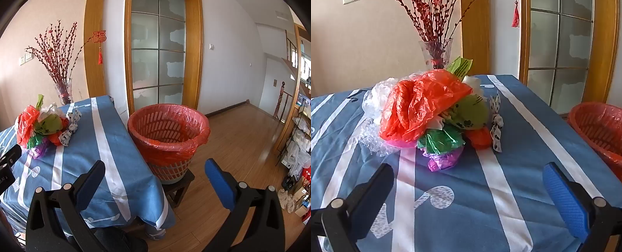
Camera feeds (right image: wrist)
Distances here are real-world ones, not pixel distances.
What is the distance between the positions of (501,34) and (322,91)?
1219 millimetres

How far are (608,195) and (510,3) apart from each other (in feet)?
3.410

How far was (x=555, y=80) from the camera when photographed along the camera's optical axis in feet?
4.949

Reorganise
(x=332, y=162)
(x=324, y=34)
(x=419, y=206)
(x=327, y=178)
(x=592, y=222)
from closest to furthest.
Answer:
(x=592, y=222) < (x=419, y=206) < (x=327, y=178) < (x=332, y=162) < (x=324, y=34)

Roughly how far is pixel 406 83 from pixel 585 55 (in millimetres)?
1828

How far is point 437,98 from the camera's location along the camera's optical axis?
22.9 cm

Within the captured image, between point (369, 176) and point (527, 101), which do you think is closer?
point (369, 176)

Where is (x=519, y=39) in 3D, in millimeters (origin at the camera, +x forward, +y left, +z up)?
(971, -324, 518)

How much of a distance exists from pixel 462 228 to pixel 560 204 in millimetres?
144

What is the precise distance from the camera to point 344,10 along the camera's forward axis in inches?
27.16

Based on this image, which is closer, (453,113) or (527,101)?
(453,113)

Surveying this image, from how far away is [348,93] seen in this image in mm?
582

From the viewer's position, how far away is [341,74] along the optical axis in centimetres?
89.2

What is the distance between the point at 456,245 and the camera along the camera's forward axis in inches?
6.70

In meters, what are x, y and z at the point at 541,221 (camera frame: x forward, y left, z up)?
(0.188, -0.092, -0.120)

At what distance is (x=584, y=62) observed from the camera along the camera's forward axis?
144.1 cm

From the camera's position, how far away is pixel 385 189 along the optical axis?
9.5 centimetres

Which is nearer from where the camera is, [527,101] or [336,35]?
[527,101]

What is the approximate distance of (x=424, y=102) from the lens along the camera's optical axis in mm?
226

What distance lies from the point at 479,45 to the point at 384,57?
21.62 inches

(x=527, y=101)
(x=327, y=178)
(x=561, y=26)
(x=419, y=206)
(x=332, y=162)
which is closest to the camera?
(x=419, y=206)

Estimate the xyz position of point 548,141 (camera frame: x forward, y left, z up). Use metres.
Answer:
(0.319, -0.157, -0.031)

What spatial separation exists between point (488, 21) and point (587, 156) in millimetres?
879
